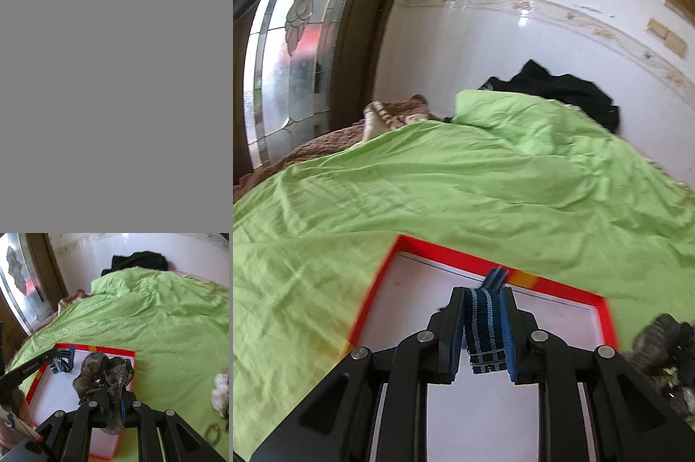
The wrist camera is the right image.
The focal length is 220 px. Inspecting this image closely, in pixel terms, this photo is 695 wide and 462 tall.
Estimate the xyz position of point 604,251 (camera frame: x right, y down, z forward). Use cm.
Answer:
(25.7, 3.7, 34.1)

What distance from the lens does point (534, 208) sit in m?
0.360

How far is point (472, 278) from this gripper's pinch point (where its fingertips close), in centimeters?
9.8

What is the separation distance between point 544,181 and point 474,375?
1.140 feet

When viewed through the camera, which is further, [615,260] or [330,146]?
[330,146]

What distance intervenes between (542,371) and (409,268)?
17.0 centimetres

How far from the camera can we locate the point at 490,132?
485 mm

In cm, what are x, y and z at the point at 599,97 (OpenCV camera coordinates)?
(39.9, -41.4, 47.7)

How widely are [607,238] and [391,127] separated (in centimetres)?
52.4

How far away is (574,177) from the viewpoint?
0.409 metres

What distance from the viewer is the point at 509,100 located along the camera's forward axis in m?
0.448

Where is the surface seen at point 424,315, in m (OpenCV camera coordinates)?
(-0.037, 0.075, 0.184)

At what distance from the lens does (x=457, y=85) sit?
0.727 metres

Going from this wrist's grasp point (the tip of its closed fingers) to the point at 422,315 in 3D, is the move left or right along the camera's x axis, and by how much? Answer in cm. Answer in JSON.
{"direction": "left", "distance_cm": 5.0}

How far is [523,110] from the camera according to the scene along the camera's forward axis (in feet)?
1.445

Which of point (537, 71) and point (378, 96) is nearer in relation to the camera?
point (537, 71)

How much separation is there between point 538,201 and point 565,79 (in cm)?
46.6

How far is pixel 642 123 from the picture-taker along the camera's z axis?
509 mm

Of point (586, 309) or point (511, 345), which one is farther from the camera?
point (586, 309)

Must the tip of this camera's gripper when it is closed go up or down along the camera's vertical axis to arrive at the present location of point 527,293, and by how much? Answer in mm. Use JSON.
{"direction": "down", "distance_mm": 31}

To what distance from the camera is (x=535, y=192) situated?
38.0cm

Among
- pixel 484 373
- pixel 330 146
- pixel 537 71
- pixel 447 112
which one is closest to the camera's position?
pixel 484 373

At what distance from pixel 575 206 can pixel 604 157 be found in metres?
0.148

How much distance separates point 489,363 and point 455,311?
0.044 metres

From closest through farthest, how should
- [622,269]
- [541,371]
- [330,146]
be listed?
[541,371]
[622,269]
[330,146]

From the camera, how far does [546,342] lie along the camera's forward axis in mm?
71

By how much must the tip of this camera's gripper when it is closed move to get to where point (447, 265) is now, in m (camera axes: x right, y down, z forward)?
(-0.029, -0.003, 0.097)
